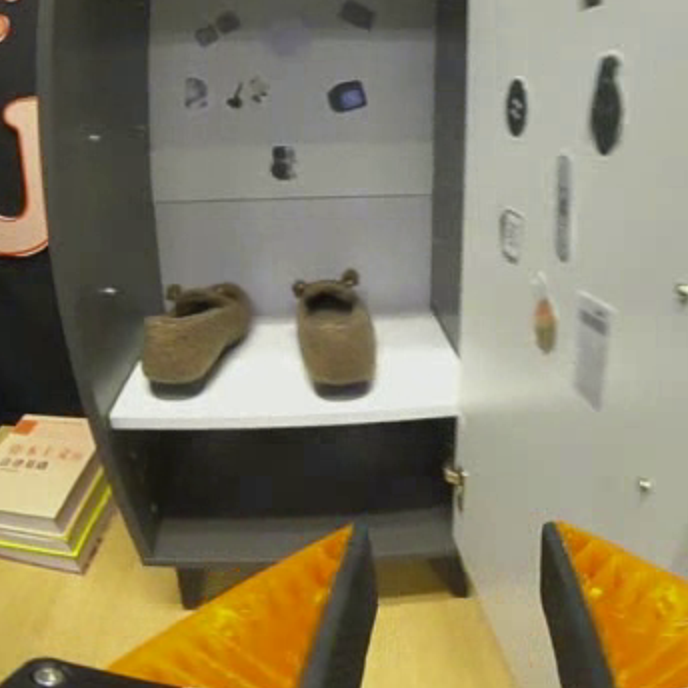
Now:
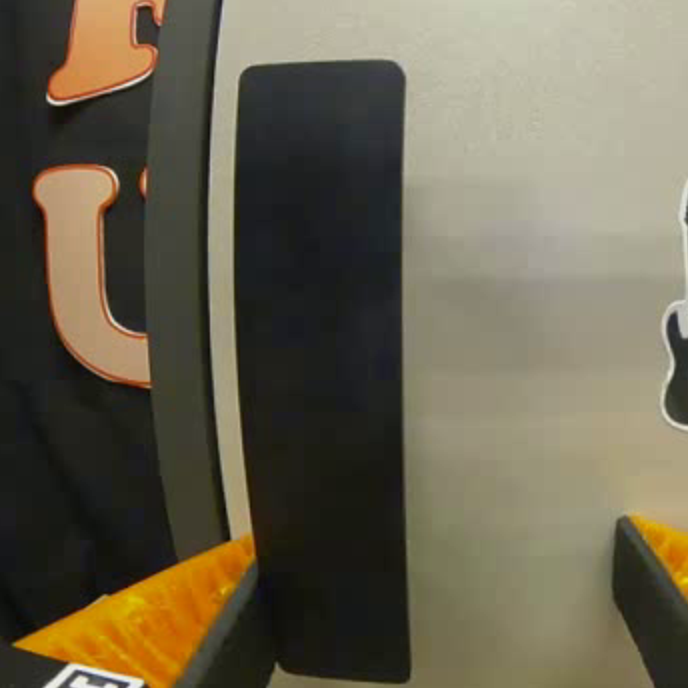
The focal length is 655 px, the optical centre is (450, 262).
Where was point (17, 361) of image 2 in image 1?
out of view
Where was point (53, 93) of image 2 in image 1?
out of view
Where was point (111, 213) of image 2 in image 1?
out of view
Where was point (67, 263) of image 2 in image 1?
out of view
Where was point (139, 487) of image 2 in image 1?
[23, 344]
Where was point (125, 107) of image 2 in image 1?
out of view
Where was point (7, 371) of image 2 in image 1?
out of view
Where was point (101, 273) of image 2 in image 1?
out of view
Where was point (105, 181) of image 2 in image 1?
out of view
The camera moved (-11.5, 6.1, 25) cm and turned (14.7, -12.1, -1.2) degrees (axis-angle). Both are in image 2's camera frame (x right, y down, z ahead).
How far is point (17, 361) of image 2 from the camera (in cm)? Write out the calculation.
Same point in image 1: out of view, so can't triangulate
Estimated depth ≈ 72.7 cm
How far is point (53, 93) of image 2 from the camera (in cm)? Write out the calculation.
Same point in image 1: out of view, so can't triangulate
Estimated depth ≈ 71.4 cm
